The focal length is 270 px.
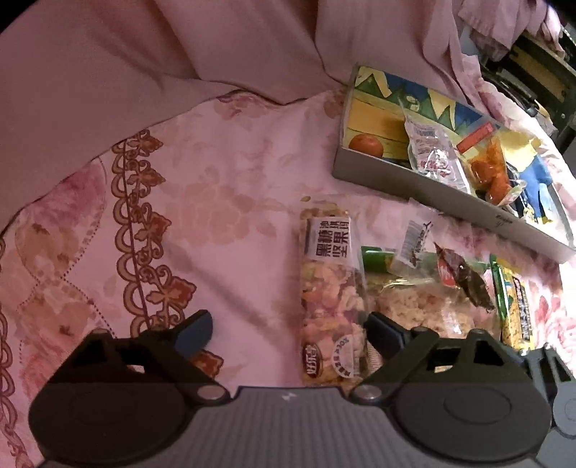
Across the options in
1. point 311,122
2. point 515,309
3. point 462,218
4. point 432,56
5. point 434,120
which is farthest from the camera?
point 432,56

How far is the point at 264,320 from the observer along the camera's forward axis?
0.158 metres

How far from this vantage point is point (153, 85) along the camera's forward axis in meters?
0.255

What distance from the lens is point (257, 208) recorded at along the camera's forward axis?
0.644 ft

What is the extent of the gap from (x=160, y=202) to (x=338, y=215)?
13.3 cm

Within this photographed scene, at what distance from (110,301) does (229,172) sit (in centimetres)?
13.7

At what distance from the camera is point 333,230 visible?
6.47 inches

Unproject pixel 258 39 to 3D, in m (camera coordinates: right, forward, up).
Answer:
(-0.044, 0.289, 0.297)

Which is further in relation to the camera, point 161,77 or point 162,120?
point 161,77

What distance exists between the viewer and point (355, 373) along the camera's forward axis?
12.5 centimetres

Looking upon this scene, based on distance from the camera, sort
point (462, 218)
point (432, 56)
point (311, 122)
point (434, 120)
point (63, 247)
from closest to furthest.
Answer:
1. point (63, 247)
2. point (462, 218)
3. point (311, 122)
4. point (434, 120)
5. point (432, 56)

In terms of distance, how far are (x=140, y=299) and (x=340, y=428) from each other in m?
0.149

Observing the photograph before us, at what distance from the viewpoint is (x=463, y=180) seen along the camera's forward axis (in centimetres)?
23.8

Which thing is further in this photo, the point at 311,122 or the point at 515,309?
the point at 311,122

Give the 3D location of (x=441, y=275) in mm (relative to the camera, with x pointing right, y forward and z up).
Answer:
(101, 157, -17)

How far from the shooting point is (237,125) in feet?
0.799

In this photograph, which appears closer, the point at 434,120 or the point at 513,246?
the point at 513,246

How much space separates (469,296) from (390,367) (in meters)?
0.134

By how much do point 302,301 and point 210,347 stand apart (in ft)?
0.201

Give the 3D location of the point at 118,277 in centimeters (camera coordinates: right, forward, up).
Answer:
(-11.7, 15.4, -1.9)

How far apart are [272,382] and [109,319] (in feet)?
0.365

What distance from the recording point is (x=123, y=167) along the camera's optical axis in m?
0.193

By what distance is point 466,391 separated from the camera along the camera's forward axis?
0.168 feet
